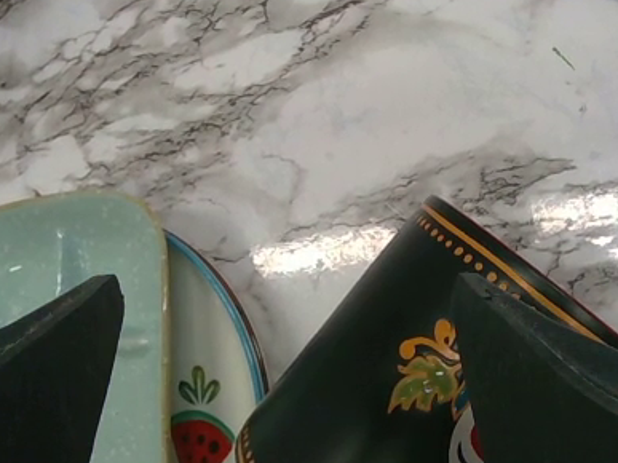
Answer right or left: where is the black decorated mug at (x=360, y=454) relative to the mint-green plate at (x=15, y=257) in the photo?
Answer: right
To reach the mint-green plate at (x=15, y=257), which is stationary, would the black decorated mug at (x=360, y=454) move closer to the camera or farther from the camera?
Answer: farther
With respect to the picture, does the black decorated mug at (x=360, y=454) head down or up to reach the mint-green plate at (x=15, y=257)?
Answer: up
